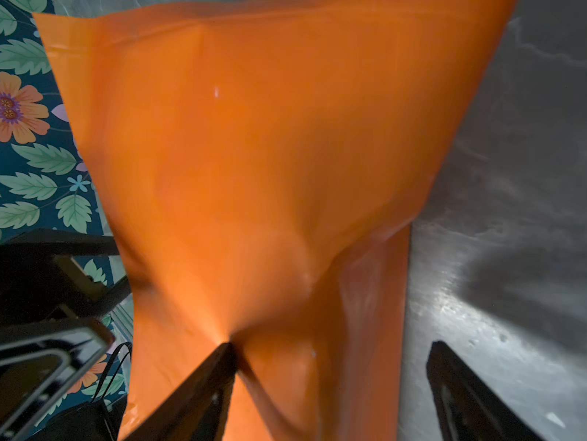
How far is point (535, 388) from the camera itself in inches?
3.53

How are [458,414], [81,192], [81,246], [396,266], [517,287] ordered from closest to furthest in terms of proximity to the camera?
[458,414]
[517,287]
[396,266]
[81,246]
[81,192]

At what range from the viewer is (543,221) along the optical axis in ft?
0.25

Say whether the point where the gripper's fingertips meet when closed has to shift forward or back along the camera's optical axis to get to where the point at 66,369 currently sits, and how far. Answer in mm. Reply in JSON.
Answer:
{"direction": "forward", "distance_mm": 25}

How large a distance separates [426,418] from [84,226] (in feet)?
2.31

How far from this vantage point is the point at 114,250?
0.14 m

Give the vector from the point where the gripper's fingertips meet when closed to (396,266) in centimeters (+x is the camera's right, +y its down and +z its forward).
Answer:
(3.7, -2.6, 2.2)

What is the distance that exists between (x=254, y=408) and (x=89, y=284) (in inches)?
5.10

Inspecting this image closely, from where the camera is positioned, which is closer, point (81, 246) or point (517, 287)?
point (517, 287)

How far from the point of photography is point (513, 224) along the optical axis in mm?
84

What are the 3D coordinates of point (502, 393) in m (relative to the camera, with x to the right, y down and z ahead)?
(0.094, 0.073, 0.099)

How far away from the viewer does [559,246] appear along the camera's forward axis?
7.5cm

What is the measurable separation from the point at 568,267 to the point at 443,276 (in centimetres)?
4.4

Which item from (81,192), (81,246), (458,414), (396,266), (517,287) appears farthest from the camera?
(81,192)

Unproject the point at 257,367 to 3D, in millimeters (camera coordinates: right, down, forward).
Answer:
(-13, 52, 99)

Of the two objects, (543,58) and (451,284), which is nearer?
(543,58)

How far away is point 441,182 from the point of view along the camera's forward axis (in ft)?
0.32

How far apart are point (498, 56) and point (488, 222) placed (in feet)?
0.19

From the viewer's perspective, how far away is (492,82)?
3.13 inches

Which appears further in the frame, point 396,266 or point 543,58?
point 396,266

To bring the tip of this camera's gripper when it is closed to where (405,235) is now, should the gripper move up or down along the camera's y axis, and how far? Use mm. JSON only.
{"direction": "up", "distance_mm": 41}

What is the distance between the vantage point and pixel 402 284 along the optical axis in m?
0.12

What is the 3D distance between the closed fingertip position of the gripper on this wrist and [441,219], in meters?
0.07

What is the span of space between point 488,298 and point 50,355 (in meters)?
0.18

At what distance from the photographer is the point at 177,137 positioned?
0.274 ft

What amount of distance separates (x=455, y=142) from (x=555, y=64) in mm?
36

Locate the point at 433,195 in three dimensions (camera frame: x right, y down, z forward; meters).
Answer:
(0.063, -0.011, 0.102)
